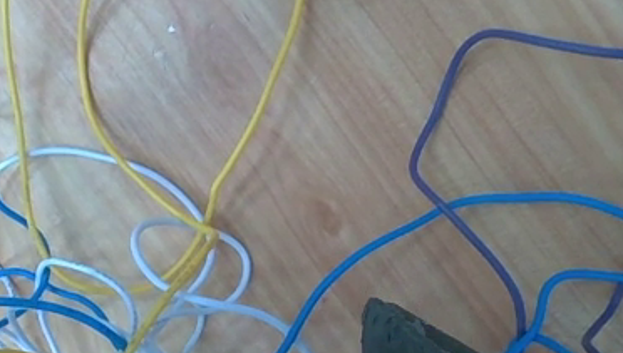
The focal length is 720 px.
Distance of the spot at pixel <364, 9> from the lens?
Approx. 0.182 metres

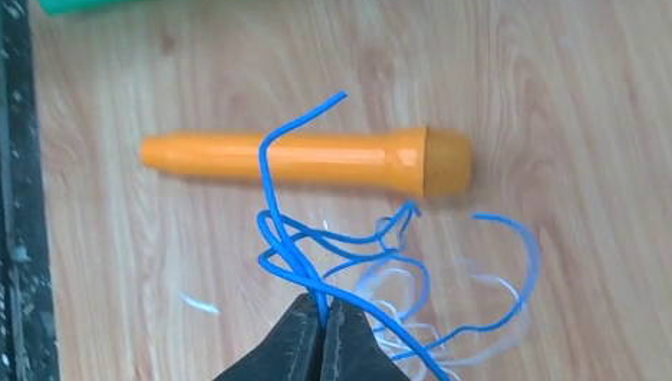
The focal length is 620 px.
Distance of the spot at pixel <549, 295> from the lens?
Approx. 0.405 metres

